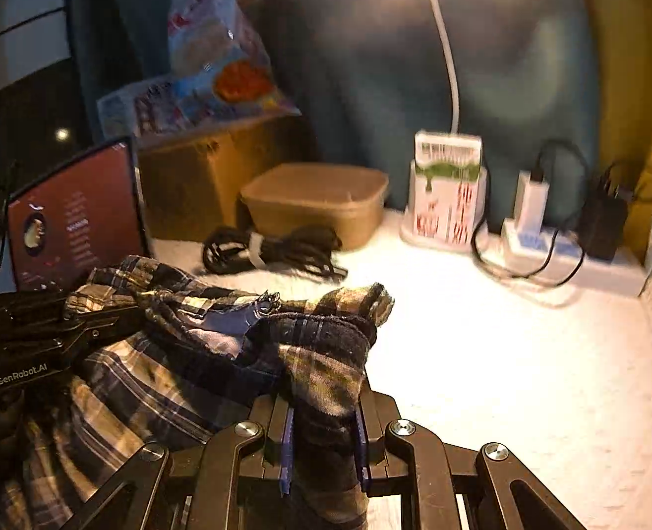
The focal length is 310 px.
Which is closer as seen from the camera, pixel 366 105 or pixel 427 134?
pixel 427 134

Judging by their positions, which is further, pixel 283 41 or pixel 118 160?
pixel 283 41

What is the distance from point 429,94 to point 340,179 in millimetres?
141

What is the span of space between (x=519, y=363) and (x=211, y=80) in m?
0.438

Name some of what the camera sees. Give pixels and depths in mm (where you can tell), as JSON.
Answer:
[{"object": "coiled black cable", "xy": [271, 250]}, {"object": "brown container", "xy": [320, 197], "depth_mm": 311}, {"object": "pants", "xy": [152, 379]}, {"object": "white table", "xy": [499, 375], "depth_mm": 180}]

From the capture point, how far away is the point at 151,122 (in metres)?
0.362

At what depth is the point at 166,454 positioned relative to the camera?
0.197ft

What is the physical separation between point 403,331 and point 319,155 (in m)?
0.293

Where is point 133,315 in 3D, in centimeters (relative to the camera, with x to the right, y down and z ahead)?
(-12.4, 3.0, 16.6)

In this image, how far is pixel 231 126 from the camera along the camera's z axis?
1.025ft

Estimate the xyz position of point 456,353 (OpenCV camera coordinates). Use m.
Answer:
(0.096, 0.063, 0.202)

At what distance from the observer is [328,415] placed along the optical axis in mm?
85

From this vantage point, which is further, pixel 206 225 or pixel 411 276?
pixel 206 225

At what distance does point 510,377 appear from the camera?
176 millimetres

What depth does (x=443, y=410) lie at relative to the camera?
0.168 m

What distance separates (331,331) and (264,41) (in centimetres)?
39.7

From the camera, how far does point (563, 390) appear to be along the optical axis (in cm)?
15.6

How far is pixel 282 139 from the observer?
0.405 m
